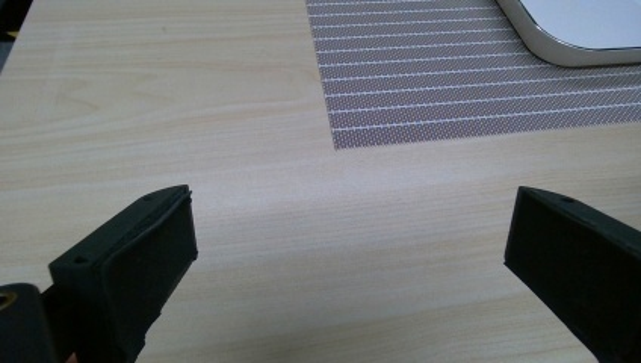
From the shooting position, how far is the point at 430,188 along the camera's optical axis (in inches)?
6.58

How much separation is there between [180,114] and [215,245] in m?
0.082

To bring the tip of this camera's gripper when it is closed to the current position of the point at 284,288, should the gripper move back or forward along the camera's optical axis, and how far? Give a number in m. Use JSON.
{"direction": "forward", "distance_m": 0.027}

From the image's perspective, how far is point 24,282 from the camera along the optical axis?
13.8cm

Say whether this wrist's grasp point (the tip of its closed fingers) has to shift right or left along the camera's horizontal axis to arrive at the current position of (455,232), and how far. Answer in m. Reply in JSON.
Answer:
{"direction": "right", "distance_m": 0.055}

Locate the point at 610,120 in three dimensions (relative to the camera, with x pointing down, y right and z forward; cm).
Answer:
(-3.7, 17.3, 19.5)

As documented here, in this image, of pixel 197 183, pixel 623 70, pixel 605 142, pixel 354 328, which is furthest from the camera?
pixel 623 70

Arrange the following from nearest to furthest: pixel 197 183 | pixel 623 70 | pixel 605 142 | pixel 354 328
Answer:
pixel 354 328
pixel 197 183
pixel 605 142
pixel 623 70

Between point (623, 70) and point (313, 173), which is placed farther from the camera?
point (623, 70)

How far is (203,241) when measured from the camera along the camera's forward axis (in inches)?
5.88

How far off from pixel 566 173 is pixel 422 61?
106 millimetres

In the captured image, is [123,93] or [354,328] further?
[123,93]

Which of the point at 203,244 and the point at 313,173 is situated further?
the point at 313,173

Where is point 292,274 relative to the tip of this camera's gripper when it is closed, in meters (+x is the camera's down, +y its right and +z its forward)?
(0.033, -0.022, 0.030)

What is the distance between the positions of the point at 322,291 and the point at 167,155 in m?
0.106

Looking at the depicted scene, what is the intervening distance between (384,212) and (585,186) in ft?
0.360

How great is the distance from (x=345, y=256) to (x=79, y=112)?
16.6 cm

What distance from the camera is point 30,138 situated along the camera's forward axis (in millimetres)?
173

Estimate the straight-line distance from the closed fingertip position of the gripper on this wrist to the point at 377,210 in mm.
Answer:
50

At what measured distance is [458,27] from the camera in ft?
0.758

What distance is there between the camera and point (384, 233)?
0.154m

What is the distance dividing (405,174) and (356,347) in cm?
8.6

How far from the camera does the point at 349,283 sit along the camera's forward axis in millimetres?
142

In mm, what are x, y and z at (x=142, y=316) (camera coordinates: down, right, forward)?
(27, -36, 66)

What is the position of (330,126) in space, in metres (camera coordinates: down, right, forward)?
(-0.031, 0.005, 0.184)

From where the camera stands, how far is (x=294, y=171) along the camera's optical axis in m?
0.169

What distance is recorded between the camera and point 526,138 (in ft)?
0.609
